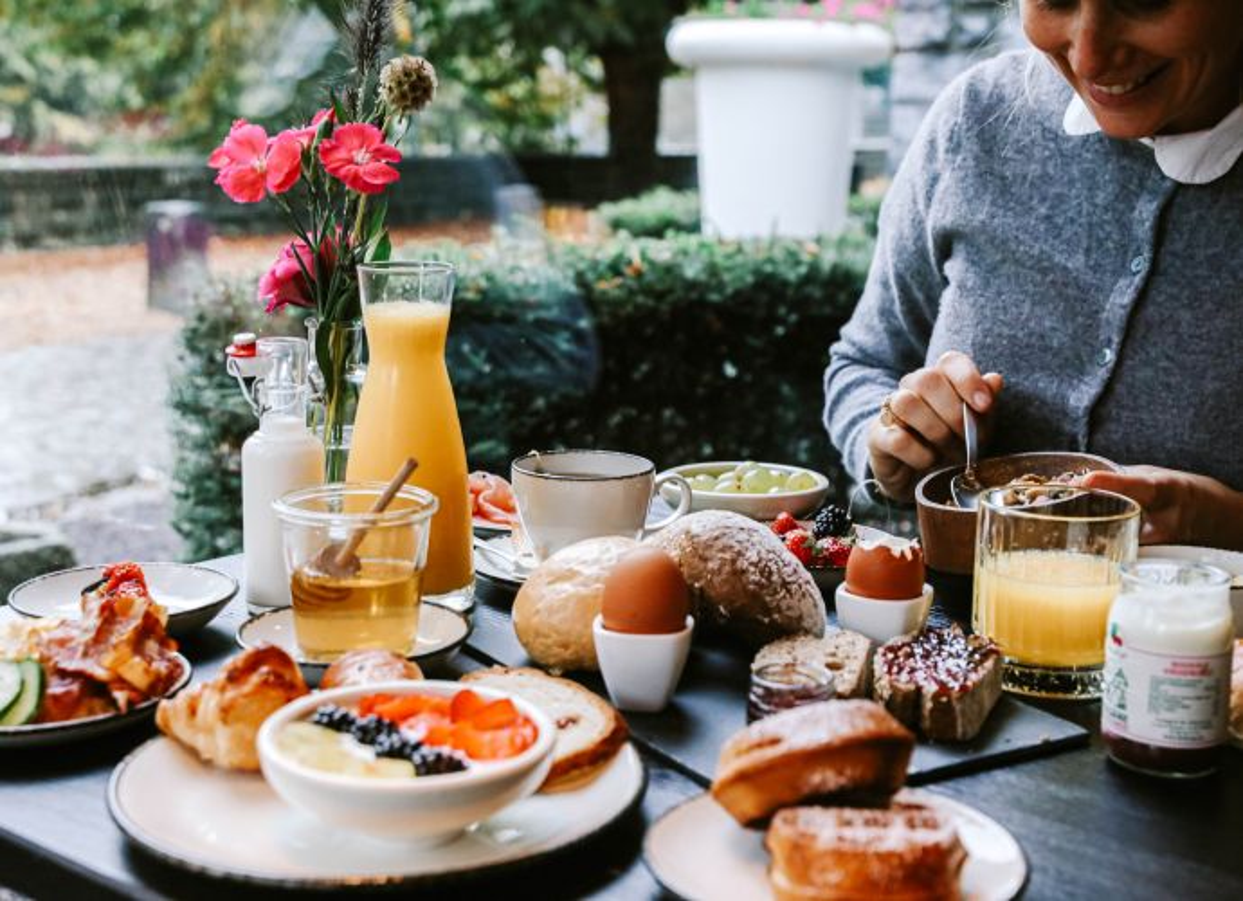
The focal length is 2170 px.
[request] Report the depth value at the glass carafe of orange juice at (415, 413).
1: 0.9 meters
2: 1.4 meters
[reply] 2
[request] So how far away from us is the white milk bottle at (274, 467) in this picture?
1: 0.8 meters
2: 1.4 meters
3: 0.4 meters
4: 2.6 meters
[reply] 2
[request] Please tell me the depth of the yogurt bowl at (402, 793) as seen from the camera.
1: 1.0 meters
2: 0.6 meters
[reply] 1
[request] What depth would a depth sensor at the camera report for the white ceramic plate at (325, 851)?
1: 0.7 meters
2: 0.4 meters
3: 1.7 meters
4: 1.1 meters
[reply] 4
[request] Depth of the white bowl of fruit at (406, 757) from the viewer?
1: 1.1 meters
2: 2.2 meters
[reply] 1
